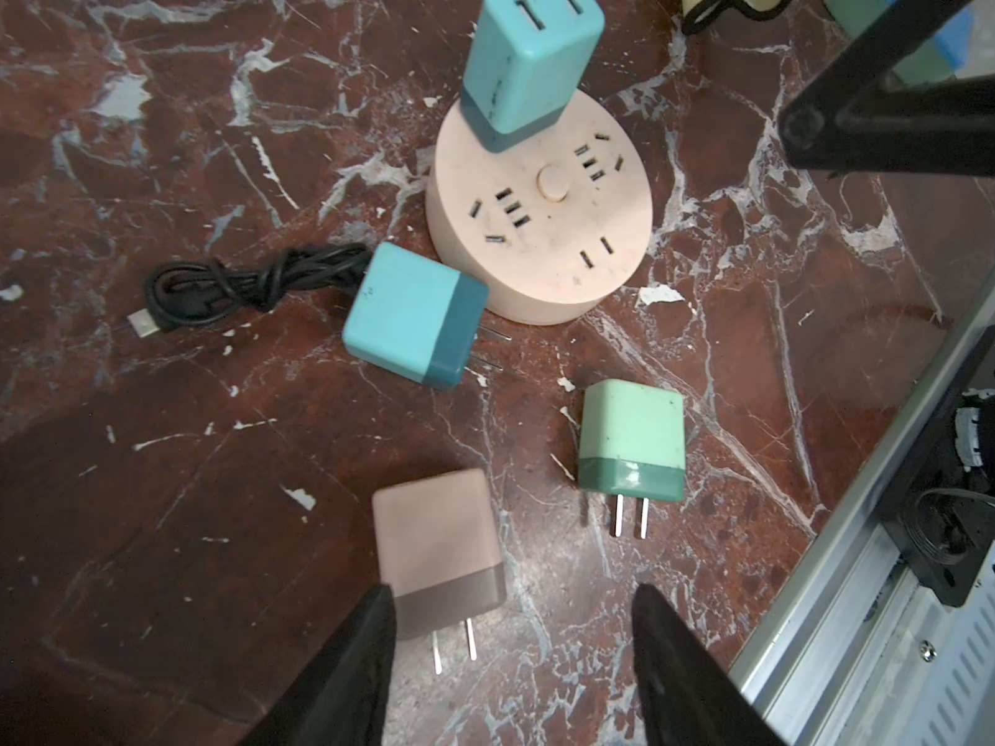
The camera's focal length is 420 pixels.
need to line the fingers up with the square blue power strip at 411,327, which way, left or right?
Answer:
left
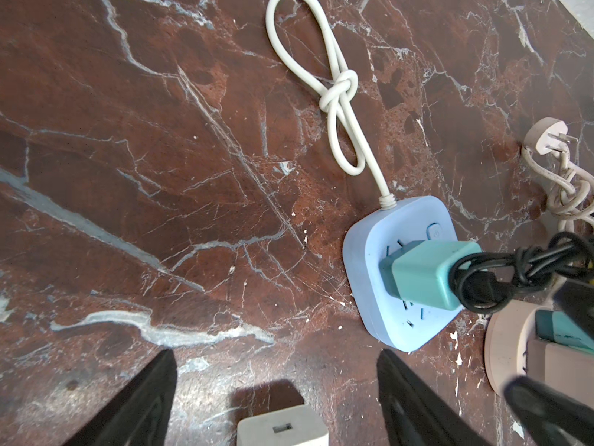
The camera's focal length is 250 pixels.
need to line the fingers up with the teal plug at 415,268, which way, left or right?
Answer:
right
